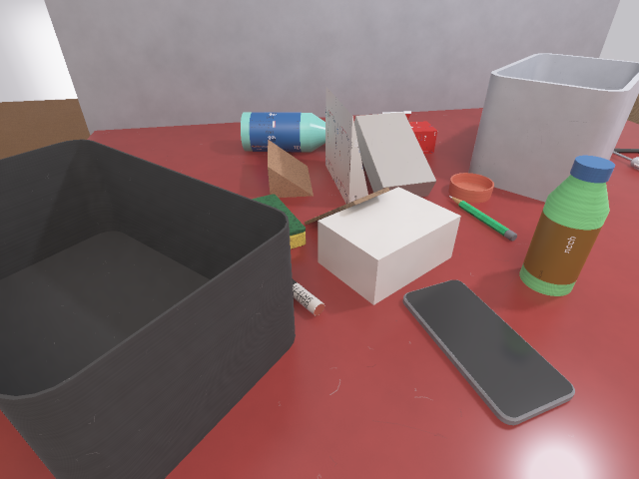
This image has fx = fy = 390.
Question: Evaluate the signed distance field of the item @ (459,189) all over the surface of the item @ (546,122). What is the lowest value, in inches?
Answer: 0.6 inches

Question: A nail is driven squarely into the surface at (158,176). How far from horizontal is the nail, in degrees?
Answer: 0°

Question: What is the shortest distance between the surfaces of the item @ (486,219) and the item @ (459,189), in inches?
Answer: 0.4 inches

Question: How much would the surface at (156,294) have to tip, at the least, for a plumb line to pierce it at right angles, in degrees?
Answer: 0°

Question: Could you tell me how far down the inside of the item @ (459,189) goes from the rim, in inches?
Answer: 0.6 inches

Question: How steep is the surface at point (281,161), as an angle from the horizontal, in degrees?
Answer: 38°

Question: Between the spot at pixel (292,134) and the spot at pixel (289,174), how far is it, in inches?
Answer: 5.0 inches

